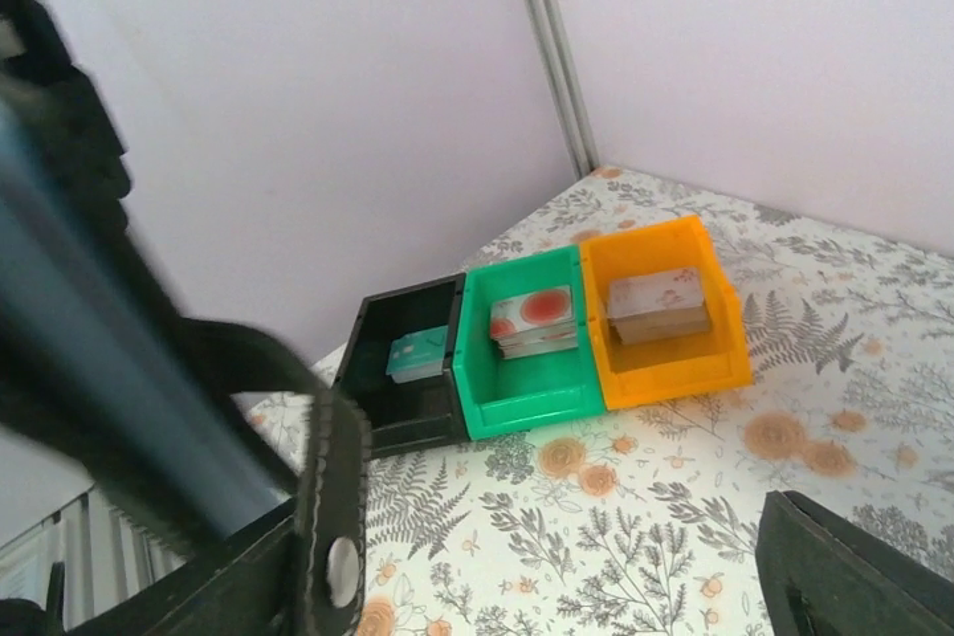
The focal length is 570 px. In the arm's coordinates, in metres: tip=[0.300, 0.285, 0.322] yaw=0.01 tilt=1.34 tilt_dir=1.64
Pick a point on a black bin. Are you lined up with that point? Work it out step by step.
Black bin: at (427, 424)
Where the gripper would land, going straight down: below the image
Gap right in the image: about -0.188 m
Gap up in the image: about 0.281 m
Image right, in the arm's axes = (cos(yaw), sin(yaw)) = (cos(0.01), sin(0.01)) = (1.000, 0.010)
Image up, in the arm's axes = (-sin(yaw), cos(yaw)) = (-0.010, 1.000)
Move = gap right * image right + gap up * image up = -0.188 * (1.000, 0.010) + 0.281 * (-0.010, 1.000) = (-0.191, 0.279) m
Target = tip + move = (0.300, 0.285) + (-0.191, 0.279) = (0.109, 0.564) m
Distance to move = sqrt((-0.191)^2 + 0.279^2) = 0.338 m
Lined up (within 0.02 m)? 0.338 >= 0.02, so no
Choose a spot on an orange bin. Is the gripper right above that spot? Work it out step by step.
Orange bin: at (652, 371)
Where the gripper would land, going straight down: below the image
Gap right in the image: about 0.013 m
Gap up in the image: about 0.288 m
Image right, in the arm's axes = (cos(yaw), sin(yaw)) = (cos(0.01), sin(0.01)) = (1.000, 0.010)
Image up, in the arm's axes = (-sin(yaw), cos(yaw)) = (-0.010, 1.000)
Move = gap right * image right + gap up * image up = 0.013 * (1.000, 0.010) + 0.288 * (-0.010, 1.000) = (0.010, 0.288) m
Target = tip + move = (0.300, 0.285) + (0.010, 0.288) = (0.310, 0.573) m
Distance to move = sqrt(0.010^2 + 0.288^2) = 0.288 m
Lined up (within 0.02 m)? 0.288 >= 0.02, so no
